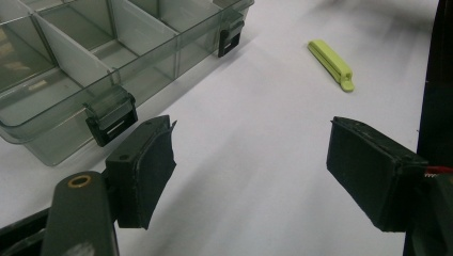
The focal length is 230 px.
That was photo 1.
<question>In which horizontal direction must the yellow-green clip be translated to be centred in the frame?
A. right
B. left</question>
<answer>B</answer>
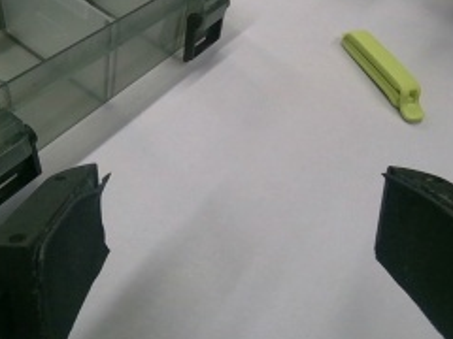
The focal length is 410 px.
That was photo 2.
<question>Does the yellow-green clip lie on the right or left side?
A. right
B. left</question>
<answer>A</answer>
